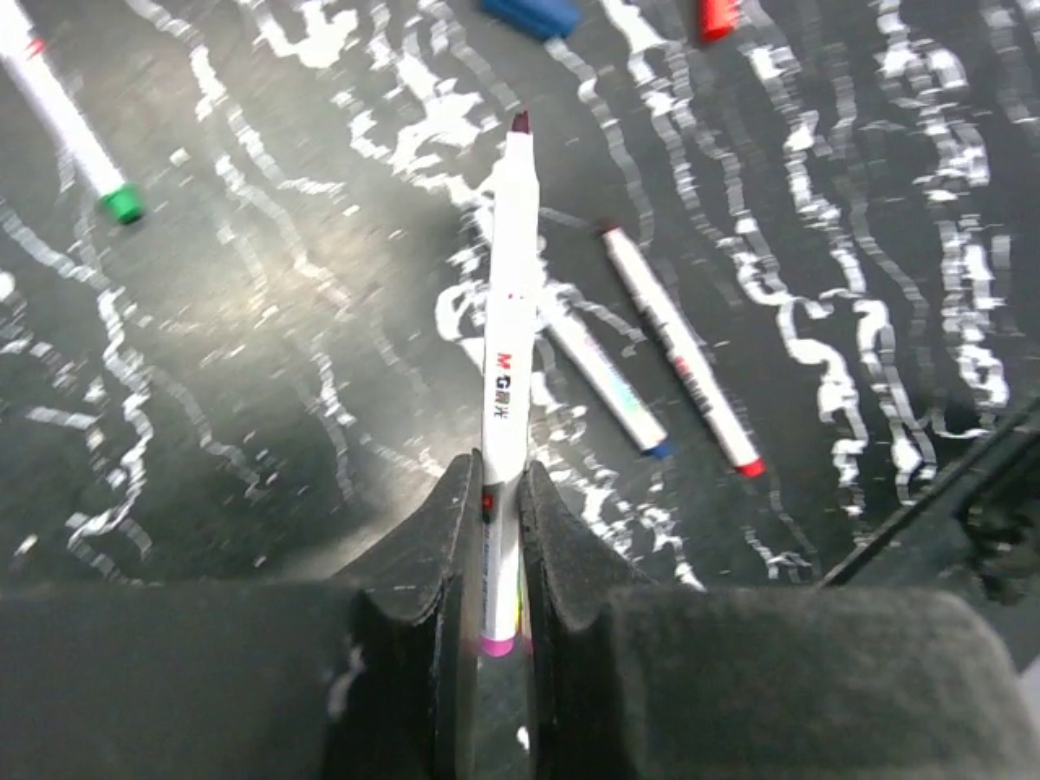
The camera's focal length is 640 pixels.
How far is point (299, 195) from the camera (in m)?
0.228
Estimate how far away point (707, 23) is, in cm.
28.7
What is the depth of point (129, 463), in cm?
20.9
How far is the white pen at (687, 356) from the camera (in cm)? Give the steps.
Actual span: about 13.2 cm
Opposite edges: (607, 223), (758, 474)
Apparent span = sqrt((758 - 607)^2 + (474 - 223)^2) = 293 px
Depth = focal length * actual span / apparent span = 640 * 13.2 / 293 = 28.8 cm
